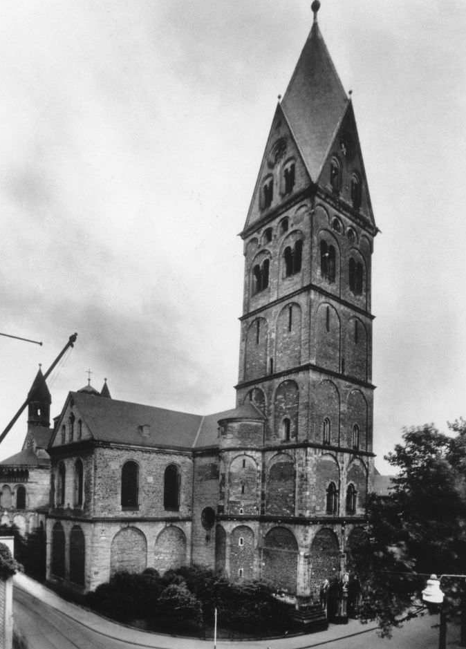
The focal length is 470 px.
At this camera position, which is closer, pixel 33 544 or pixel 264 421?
pixel 264 421

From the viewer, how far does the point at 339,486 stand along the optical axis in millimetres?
26489

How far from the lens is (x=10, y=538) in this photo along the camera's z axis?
52.3ft

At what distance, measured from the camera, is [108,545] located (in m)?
26.9

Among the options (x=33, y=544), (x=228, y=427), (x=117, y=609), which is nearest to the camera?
(x=117, y=609)

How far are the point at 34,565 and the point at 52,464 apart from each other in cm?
865

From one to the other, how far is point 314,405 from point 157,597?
12525 mm

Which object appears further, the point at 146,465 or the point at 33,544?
the point at 33,544

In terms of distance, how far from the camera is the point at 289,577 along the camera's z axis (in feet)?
79.2

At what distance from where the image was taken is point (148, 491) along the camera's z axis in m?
29.3

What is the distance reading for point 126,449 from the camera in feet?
94.4

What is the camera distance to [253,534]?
85.6 feet

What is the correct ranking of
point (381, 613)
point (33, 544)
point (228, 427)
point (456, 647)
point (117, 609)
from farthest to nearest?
point (33, 544) → point (228, 427) → point (117, 609) → point (456, 647) → point (381, 613)

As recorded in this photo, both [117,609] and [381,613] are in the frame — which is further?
[117,609]

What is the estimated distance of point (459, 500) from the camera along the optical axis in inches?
625

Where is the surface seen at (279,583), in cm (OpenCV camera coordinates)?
(241, 1339, 2454)

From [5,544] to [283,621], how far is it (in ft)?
45.8

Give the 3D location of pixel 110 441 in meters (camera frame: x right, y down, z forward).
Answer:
(-7.21, 6.94, 28.02)

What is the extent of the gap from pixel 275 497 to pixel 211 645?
824cm

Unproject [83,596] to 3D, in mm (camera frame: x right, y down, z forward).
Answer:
(-8174, 14839, 25949)

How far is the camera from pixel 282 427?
2699 centimetres

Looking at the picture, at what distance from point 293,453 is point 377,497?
7.00m

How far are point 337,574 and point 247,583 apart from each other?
4762 millimetres
